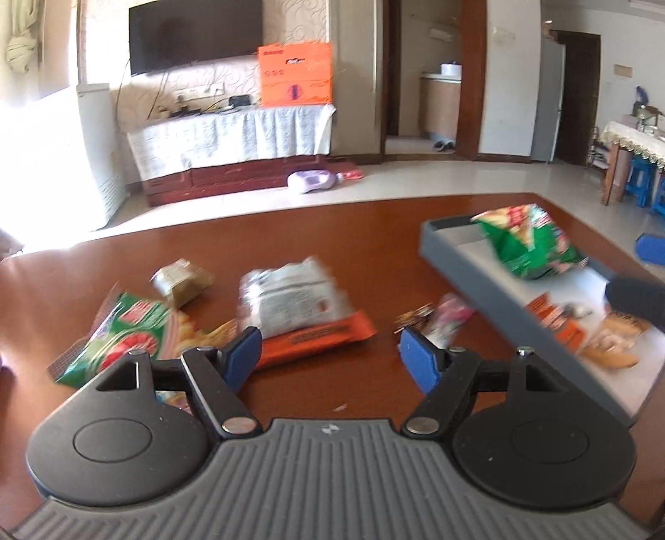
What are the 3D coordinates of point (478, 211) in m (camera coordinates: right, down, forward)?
(0.246, -0.084, 0.482)

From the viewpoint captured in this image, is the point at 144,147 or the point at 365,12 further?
the point at 365,12

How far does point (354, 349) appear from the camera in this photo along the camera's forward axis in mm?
246

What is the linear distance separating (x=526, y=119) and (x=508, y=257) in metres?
3.187

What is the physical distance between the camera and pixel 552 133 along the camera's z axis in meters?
2.718

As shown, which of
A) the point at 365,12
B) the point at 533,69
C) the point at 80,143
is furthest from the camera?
the point at 533,69

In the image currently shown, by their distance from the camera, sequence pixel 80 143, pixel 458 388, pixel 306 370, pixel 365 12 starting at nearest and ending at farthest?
1. pixel 458 388
2. pixel 306 370
3. pixel 80 143
4. pixel 365 12

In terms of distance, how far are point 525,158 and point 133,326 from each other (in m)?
3.584

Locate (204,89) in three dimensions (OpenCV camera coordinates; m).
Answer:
(-0.858, -1.155, 1.744)

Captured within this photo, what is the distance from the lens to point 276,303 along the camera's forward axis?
0.253 meters

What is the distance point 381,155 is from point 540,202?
191.6 centimetres

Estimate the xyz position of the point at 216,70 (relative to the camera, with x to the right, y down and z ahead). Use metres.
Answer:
(-0.772, -1.271, 1.699)

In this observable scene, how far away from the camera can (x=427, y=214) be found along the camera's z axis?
1.512ft

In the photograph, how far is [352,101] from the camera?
2044 mm

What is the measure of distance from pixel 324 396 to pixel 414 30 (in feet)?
12.978

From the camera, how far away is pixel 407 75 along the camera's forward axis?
3149 millimetres

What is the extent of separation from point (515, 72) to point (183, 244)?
320.3 centimetres

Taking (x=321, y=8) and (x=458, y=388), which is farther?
(x=321, y=8)

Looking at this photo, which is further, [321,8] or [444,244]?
[321,8]

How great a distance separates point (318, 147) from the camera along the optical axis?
1.767 m

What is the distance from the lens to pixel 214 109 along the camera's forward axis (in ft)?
5.952

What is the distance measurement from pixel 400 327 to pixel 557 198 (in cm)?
246.2

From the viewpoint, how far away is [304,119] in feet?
5.375
